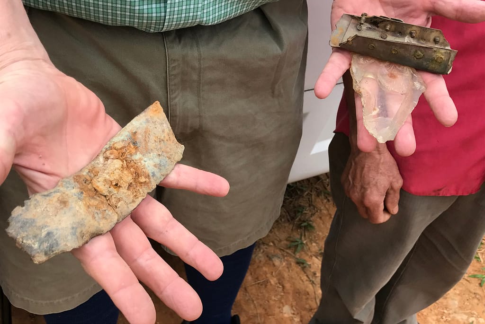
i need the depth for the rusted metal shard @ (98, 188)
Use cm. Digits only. 57.8
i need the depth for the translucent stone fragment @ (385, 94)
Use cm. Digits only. 63.6
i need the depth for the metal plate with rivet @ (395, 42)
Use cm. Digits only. 64.1
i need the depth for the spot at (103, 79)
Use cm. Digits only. 62.1
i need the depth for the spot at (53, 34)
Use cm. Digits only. 60.5
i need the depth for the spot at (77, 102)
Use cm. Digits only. 55.9
